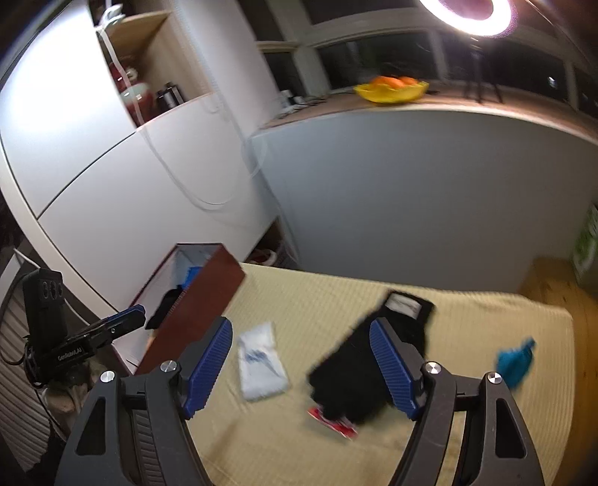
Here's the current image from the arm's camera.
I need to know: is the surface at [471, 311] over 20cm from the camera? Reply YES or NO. YES
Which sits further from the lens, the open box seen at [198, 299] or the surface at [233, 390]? The open box seen at [198, 299] is deeper.
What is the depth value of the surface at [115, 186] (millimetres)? It's 367mm away.
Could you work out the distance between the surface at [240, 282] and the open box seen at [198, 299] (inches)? ~4.3in
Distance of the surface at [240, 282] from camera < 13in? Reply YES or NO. NO
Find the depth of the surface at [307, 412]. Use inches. About 10.0in from the camera.
